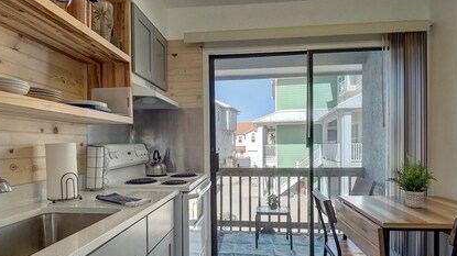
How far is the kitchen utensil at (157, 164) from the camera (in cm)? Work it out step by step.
Endpoints: (156, 149), (156, 176)
True span ≈ 26.4 cm
Span in the image = 176 - 149 = 27 px
Focal length ≈ 310 px
Depth = focal length × true span / span in the image = 310 × 26.4 / 27 = 303.1 cm
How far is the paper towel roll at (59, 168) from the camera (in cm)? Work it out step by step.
Endpoints: (61, 143), (63, 200)
True span ≈ 32.4 cm
Span in the image = √((63 - 61)² + (200 - 143)²) = 57 px
Depth = focal length × true span / span in the image = 310 × 32.4 / 57 = 176.2 cm
